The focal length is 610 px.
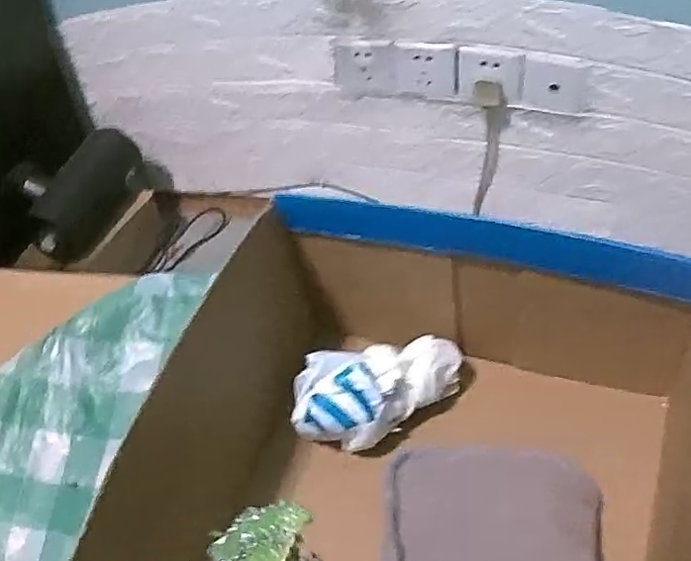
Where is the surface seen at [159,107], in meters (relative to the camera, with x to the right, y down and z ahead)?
(-0.317, -0.305, 0.978)

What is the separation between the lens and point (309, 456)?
32.5 centimetres

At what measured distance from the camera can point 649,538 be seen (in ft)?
0.834

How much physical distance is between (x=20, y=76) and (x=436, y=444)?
90.8 centimetres

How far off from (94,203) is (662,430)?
34.54 inches

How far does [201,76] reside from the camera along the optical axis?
2.974 ft

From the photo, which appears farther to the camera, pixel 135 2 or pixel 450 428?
pixel 135 2

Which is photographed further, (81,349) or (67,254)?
(67,254)

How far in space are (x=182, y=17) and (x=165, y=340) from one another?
0.631 m

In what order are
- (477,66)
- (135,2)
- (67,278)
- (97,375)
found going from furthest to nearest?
(135,2)
(477,66)
(67,278)
(97,375)

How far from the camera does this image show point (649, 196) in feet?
2.573

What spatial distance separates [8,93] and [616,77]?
87.9 centimetres

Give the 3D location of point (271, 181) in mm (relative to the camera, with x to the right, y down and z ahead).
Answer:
(-127, -171, 1027)

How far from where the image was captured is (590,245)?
9.94 inches

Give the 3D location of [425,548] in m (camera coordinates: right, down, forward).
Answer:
(0.035, 0.121, 0.254)

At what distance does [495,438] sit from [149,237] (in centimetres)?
85.4

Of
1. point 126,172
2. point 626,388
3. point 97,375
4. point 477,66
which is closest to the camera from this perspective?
point 626,388

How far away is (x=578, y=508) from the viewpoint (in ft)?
0.838

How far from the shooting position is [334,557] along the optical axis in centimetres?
28.3

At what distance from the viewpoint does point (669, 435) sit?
27.6cm

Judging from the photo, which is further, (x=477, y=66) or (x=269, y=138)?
(x=269, y=138)

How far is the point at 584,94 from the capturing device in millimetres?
722

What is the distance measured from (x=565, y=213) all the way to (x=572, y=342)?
0.614m
